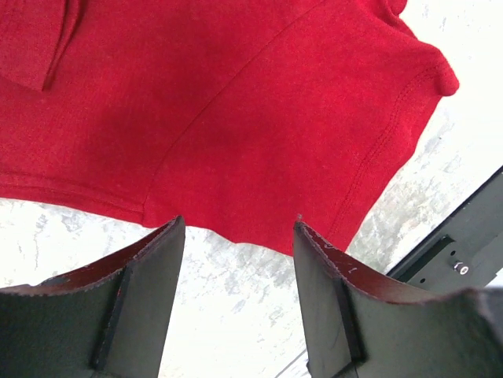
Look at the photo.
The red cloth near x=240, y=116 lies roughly 8.0 centimetres from the fingertips.
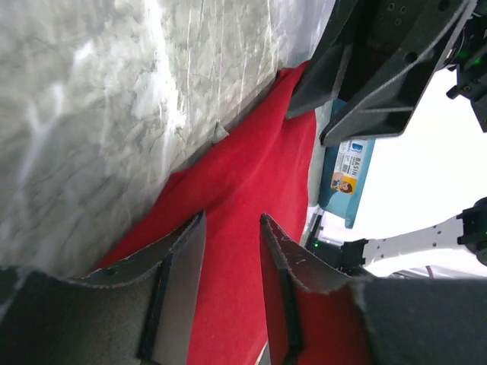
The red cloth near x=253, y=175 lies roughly 5.2 centimetres from the fingertips.
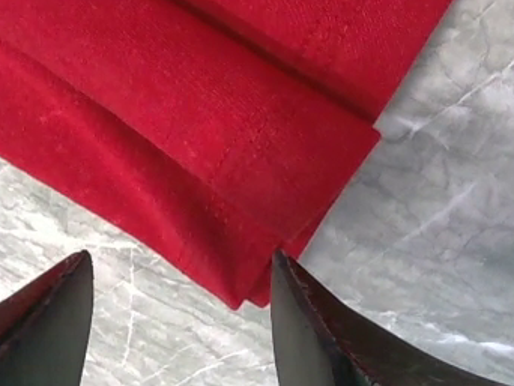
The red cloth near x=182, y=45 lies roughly 5.6 centimetres from the fingertips.
